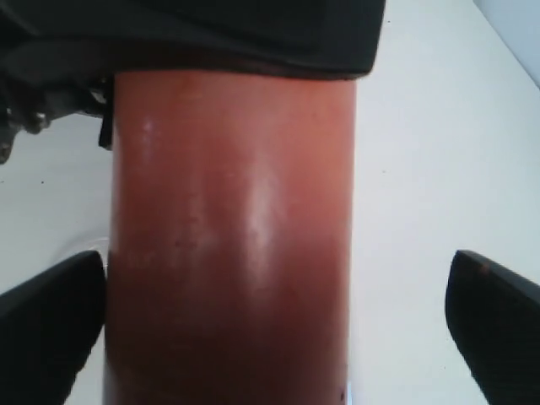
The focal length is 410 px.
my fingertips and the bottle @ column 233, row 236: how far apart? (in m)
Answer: 0.046 m
